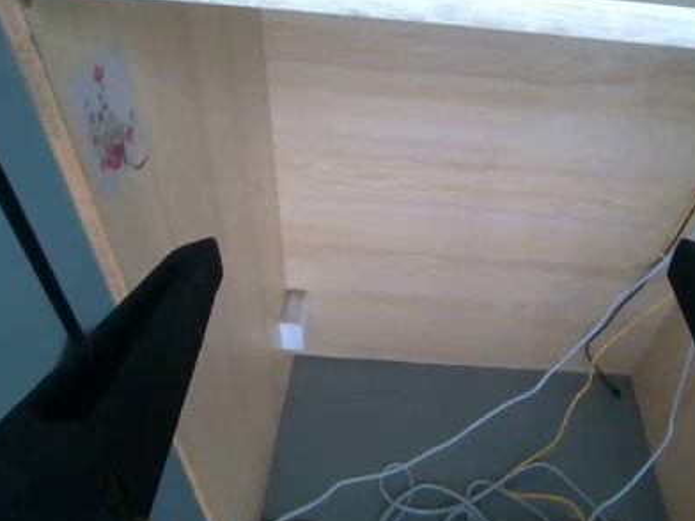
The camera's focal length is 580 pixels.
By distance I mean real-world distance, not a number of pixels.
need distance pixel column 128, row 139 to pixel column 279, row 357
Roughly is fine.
71 centimetres.
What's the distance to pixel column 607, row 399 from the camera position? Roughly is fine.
117 centimetres.
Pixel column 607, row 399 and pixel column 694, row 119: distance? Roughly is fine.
61 centimetres.
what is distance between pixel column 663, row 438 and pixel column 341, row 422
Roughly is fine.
61 centimetres.
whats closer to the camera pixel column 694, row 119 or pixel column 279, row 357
Pixel column 694, row 119.
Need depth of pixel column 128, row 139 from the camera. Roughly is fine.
42 centimetres.
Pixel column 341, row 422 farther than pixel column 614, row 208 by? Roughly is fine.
23 centimetres.
